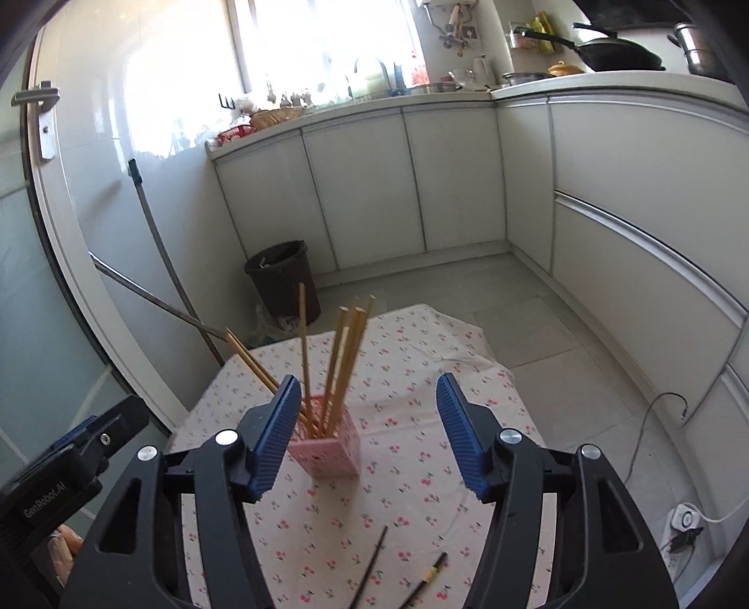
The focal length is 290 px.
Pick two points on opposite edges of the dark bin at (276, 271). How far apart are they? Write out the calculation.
Real size ≈ 21.5 cm
Edge pixels: (257, 291), (312, 279)
Size in the image = √((312 − 257)² + (291 − 279)²) = 56 px
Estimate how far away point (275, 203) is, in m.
1.097
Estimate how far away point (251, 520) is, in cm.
28.8
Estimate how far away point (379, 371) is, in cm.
48.1
